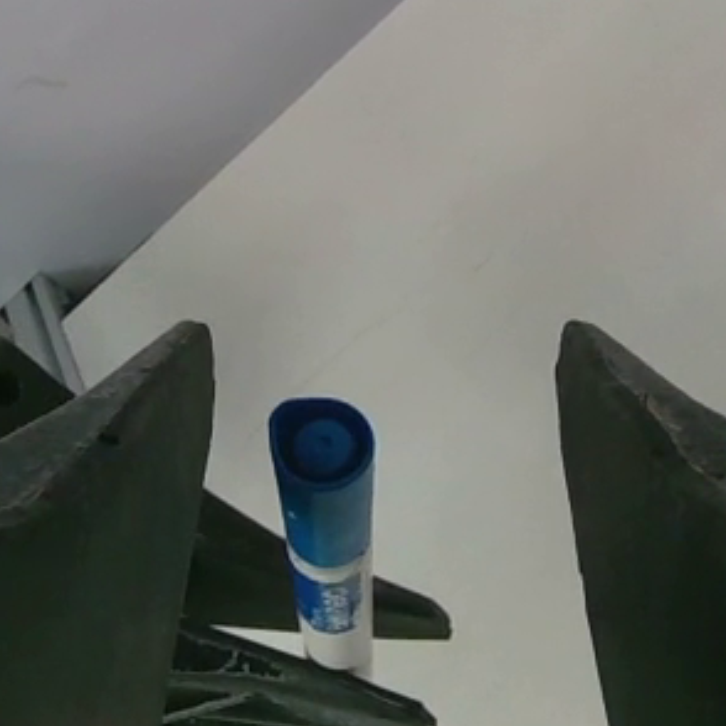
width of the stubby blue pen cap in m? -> 0.014 metres
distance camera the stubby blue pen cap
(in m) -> 0.146 metres
